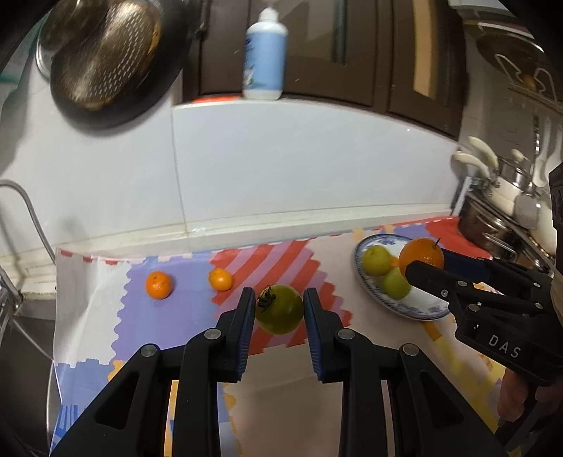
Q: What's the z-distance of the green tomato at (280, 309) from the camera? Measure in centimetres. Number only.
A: 10.7
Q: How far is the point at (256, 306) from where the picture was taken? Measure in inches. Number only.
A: 4.3
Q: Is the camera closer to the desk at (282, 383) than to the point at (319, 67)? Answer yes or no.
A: Yes
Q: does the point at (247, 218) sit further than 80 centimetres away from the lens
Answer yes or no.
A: No
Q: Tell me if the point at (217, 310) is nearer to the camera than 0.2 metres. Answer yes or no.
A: No
